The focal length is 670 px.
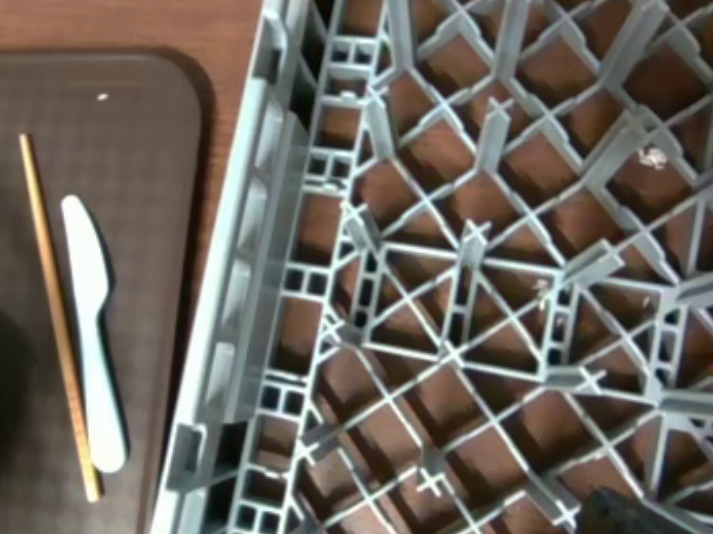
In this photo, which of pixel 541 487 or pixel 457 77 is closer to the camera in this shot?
pixel 541 487

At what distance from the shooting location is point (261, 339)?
0.356 meters

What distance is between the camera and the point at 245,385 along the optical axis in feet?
1.124

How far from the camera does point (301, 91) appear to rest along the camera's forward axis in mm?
371

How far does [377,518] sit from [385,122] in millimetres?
208

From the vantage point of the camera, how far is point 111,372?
0.388 m

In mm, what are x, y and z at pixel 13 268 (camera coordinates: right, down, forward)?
(-224, 0, 409)

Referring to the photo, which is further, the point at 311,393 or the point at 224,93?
the point at 224,93

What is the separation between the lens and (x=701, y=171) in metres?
0.366

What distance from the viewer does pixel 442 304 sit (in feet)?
1.209

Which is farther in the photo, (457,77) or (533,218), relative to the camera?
(457,77)

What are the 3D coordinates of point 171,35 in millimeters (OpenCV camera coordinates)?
(-120, -150, 427)

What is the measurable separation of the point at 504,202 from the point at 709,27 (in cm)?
13.5

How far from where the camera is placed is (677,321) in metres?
0.353

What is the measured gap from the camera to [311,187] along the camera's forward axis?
37.9cm

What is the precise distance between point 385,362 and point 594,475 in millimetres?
118

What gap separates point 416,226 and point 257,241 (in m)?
0.095

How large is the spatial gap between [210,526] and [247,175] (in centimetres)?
18.3

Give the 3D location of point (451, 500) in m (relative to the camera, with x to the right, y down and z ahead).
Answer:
(0.049, 0.124, 0.358)

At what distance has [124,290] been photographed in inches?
15.64

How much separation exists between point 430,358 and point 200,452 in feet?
0.426

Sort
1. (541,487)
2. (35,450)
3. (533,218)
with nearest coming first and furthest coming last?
1. (541,487)
2. (533,218)
3. (35,450)

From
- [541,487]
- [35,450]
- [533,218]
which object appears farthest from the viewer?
[35,450]
